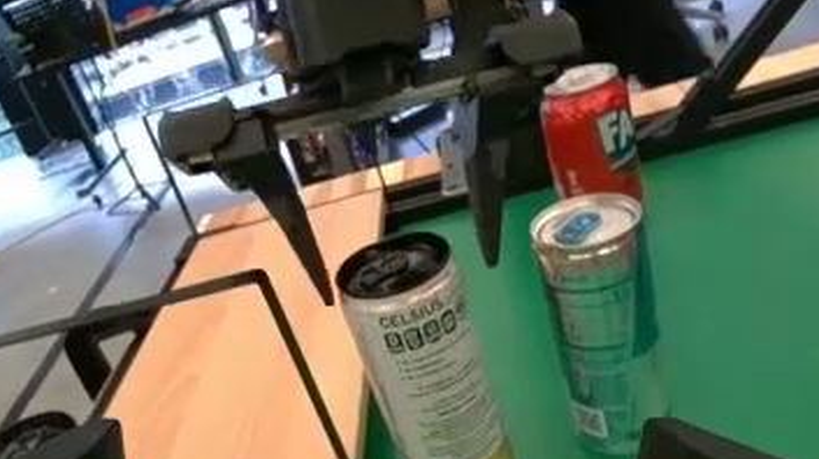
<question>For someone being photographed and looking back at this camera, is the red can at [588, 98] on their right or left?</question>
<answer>left</answer>
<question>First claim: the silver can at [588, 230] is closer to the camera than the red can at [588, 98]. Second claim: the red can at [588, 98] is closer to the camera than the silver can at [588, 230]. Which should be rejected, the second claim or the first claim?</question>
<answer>the second claim</answer>
